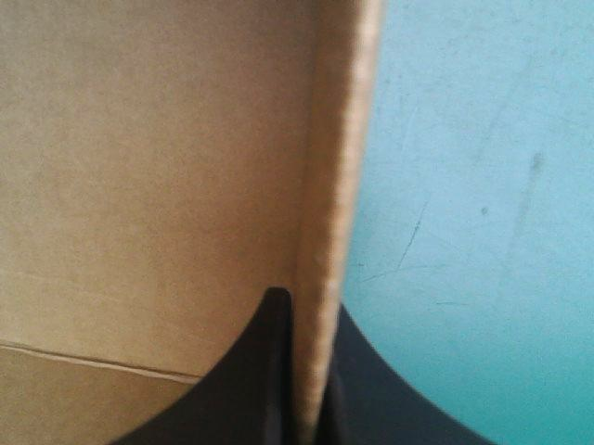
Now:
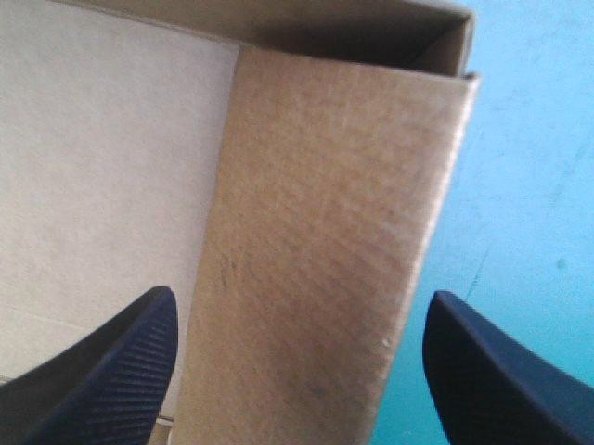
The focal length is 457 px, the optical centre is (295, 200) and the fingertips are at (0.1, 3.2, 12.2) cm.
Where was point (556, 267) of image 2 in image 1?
[481, 214]
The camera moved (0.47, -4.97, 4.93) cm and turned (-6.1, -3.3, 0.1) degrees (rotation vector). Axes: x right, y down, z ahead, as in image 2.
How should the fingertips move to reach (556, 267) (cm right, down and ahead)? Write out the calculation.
Same point in image 1: (481, 214)
Lens distortion: small
Corrected for the turn = (481, 214) rotated by (6.1, 3.3, -0.1) degrees = (513, 165)
Shift in y = 165 - 267 = -102 px
Pixels from centre = 165 - 200 = -35 px
Depth = (focal length * move down - pixels from centre * move ahead) / shift = (457 * (-4.97) - (-35) * 4.93) / (-102) = (-2271.29 - (-172.55)) / (-102) = -2098.74 / (-102) = 20.6 cm
Right of the camera: about 11.6 cm
Down from the camera: about 3.0 cm
Offset = (right, down, depth) - fingertips = (11.6, 3.0, 20.6) - (0.1, 3.2, 12.2) = (11.5, -0.2, 8.4) cm
Between the fingers? no
